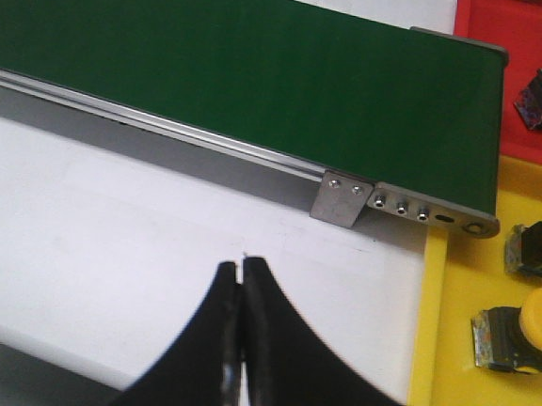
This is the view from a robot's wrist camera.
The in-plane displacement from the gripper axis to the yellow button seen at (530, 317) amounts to 15.6 centimeters to the right and 9.4 centimeters down.
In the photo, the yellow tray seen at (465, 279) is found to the right of the gripper.
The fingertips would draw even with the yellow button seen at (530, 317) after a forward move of 11.4 centimeters.
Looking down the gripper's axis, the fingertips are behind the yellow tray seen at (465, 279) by 19.6 centimeters.
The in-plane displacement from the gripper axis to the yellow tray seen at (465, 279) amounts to 16.2 centimeters to the right and 12.5 centimeters down.
